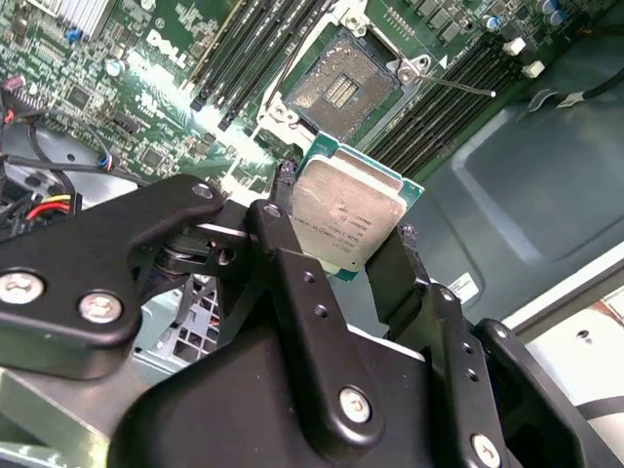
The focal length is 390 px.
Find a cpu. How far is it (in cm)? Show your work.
Pixel: (346, 210)
Endpoints: (294, 184), (388, 236)
Size in the image = √((388 − 294)² + (236 − 184)²) = 107 px
Physical size ≈ 4.3 cm
Distance from the camera = focal length × physical size / size in the image = 390 × 4.3 / 107 = 15.7 cm
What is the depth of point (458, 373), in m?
0.084
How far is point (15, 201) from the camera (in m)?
0.228
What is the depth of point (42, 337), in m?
0.054
